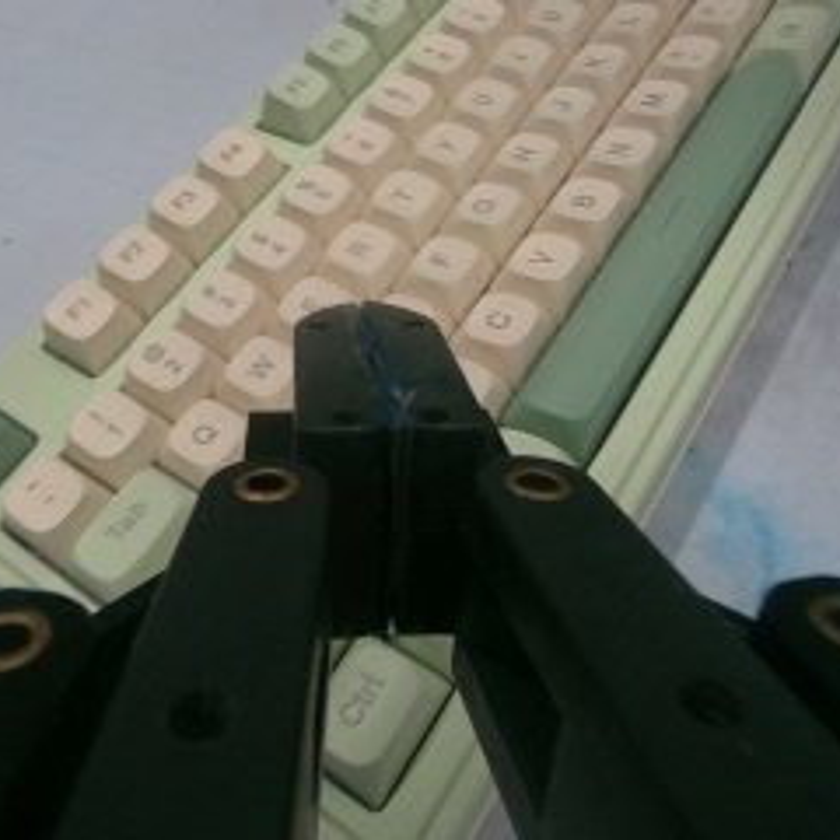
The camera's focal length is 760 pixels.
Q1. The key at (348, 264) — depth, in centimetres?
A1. 17 cm

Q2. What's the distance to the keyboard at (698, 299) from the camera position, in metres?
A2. 0.16 m

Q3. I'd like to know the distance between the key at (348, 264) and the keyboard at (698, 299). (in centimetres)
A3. 7 cm

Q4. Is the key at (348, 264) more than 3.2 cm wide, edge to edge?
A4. nope

